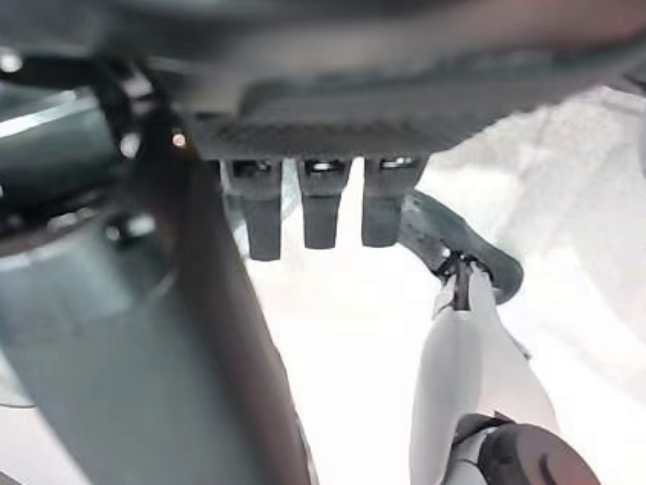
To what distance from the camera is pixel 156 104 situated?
0.192 ft

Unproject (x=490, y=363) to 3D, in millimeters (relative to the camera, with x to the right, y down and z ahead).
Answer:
(128, 94, 364)

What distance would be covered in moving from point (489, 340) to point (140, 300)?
0.396 m

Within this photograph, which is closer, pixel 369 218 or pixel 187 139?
pixel 187 139

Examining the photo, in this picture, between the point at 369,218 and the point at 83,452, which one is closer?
the point at 83,452

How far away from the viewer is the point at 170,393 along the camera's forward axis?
0.057 metres

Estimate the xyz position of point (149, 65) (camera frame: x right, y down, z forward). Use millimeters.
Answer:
(-20, -20, 53)

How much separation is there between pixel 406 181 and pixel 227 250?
10.4 cm

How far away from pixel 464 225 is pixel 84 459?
2.002ft

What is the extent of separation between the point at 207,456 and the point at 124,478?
1.2cm

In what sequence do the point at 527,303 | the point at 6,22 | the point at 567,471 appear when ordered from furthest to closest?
the point at 527,303 > the point at 567,471 > the point at 6,22

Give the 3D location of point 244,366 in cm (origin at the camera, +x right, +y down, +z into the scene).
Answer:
(-1.1, 1.8, 6.5)

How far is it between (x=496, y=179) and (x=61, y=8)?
0.586 m

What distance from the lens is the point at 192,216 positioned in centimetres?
5.9

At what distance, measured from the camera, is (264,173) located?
14.2 centimetres

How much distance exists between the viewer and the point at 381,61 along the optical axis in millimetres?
53

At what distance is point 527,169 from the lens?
0.568 meters

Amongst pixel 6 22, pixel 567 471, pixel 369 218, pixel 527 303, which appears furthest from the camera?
pixel 527 303

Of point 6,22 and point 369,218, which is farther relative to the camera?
point 369,218

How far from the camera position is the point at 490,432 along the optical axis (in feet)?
0.952

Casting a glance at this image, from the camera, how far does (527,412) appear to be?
33.3 cm

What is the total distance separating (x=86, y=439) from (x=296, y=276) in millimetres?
645

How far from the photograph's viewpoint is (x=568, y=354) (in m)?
0.650
